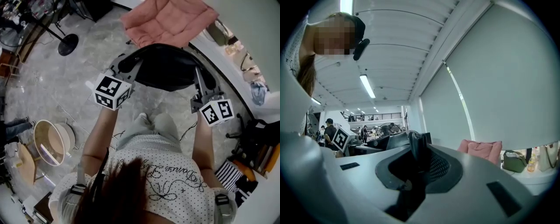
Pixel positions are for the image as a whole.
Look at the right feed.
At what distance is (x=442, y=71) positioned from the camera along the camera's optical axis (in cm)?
144.0

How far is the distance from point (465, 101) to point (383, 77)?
7.606ft

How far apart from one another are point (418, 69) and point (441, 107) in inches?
53.42

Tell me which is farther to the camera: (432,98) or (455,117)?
(432,98)

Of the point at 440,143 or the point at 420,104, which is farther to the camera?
the point at 420,104

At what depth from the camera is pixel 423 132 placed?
244.1 cm

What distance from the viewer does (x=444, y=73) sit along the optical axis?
140.2 cm

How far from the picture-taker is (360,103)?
8.771ft

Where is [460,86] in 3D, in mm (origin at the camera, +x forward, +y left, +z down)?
(1056, -741, -464)

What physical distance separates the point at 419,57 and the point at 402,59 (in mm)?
446

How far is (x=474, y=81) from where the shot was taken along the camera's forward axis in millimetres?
798

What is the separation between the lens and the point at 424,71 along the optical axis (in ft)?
5.73

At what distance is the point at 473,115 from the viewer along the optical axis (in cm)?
88.3

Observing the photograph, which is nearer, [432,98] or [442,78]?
[442,78]

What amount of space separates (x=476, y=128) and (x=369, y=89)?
2731 mm

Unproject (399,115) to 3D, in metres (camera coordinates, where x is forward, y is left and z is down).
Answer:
(4.511, 1.441, 0.274)

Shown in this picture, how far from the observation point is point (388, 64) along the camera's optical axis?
145.1 centimetres
